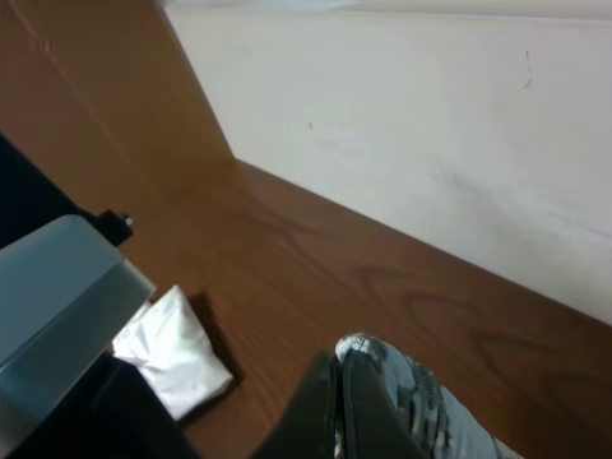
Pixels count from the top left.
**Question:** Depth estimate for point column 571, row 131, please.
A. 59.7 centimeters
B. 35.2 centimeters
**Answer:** B. 35.2 centimeters

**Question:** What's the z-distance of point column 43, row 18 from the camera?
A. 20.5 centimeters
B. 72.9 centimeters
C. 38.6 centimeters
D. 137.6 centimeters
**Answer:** B. 72.9 centimeters

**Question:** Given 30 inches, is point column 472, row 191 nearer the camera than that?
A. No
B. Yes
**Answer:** B. Yes

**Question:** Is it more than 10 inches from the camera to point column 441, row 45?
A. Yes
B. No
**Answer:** A. Yes

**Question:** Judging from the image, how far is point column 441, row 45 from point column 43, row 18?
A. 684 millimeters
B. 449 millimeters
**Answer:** A. 684 millimeters

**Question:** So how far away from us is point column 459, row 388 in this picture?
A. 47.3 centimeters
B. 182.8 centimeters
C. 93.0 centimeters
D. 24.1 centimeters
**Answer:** A. 47.3 centimeters

